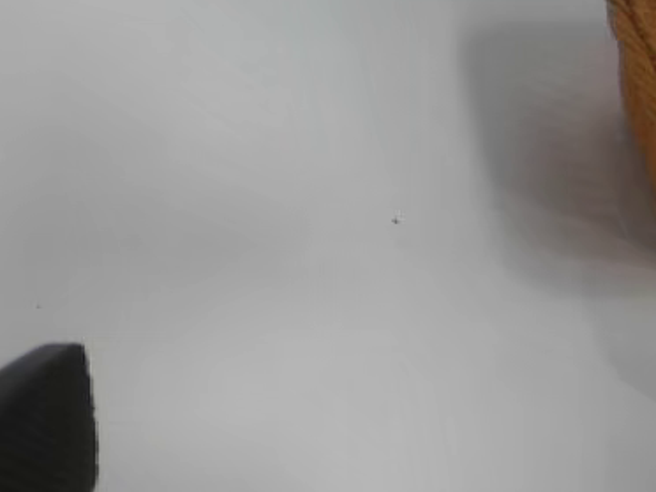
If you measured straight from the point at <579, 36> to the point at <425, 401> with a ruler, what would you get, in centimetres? 27.5 centimeters
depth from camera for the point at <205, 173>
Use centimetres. 49.0 centimeters
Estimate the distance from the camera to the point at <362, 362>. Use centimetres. 42.1 centimeters
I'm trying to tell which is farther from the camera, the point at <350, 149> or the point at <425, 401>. the point at <350, 149>
